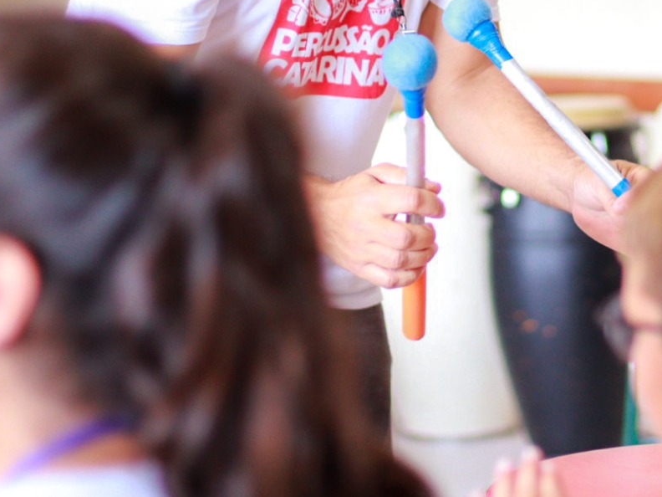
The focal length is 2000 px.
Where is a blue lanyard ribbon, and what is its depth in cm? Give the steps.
Location: (63, 446)
Endpoints: (0, 479), (123, 418)
Size in pixels = √((123 − 0)² + (479 − 418)²) = 137 px
True size ≈ 9.0 cm
Distance from the camera = focal length × true size ÷ size in pixels = 2000 × 9.0 ÷ 137 = 131.4 cm
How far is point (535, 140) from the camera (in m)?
2.177
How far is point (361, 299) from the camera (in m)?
2.185
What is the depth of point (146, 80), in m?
1.318
